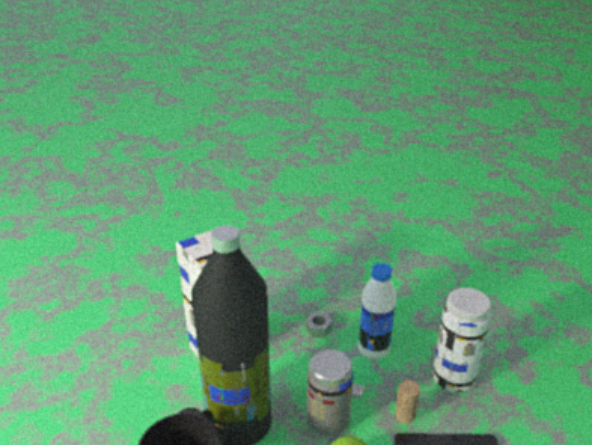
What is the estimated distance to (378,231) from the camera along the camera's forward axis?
1258 mm

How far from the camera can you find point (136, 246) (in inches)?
47.58

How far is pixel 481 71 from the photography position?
2.200 metres

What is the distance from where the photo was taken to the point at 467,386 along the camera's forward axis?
0.865m

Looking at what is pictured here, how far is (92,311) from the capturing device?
1043 millimetres

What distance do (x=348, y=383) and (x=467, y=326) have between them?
0.596 ft

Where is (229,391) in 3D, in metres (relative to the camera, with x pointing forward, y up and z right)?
(0.742, -0.206, -0.081)

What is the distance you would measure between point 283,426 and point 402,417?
0.166 meters

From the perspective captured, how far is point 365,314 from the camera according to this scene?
2.971ft

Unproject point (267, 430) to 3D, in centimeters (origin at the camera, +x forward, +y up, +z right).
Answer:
(81.6, -28.2, -3.9)

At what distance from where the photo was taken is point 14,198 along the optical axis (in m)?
1.366

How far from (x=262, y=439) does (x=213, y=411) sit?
89 millimetres

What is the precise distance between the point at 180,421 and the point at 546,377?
554 mm

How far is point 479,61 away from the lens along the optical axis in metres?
2.312
